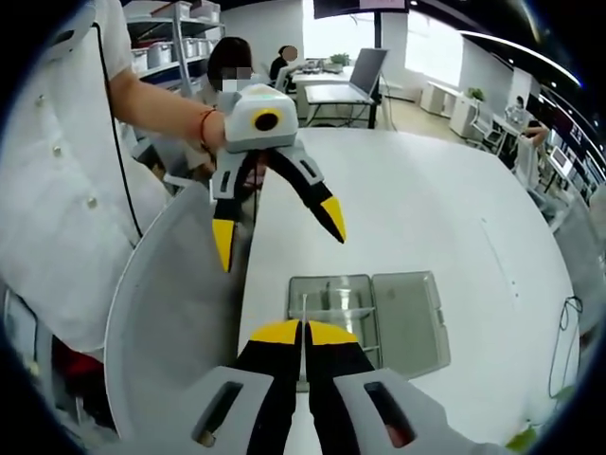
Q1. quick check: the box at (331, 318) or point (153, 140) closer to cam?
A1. Pretty sure it's the box at (331, 318).

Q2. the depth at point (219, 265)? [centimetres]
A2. I'd say 30.8 centimetres.

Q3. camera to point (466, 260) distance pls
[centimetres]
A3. About 31.7 centimetres from the camera.

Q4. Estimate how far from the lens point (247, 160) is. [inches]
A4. That's 7.9 inches.

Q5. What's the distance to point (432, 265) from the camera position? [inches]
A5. 12.6 inches from the camera.

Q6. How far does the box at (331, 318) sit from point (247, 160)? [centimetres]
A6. Straight line: 23.9 centimetres.

